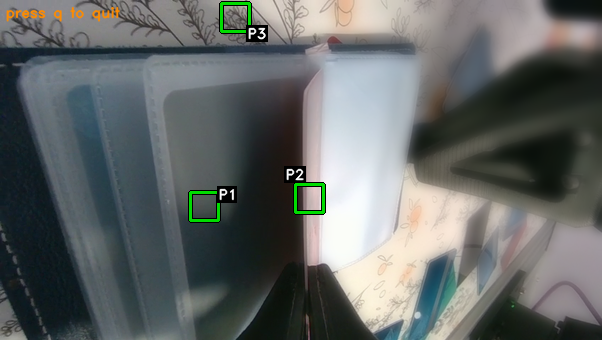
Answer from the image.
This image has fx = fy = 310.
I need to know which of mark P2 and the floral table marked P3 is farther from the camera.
mark P2
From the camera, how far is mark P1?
3.8 inches
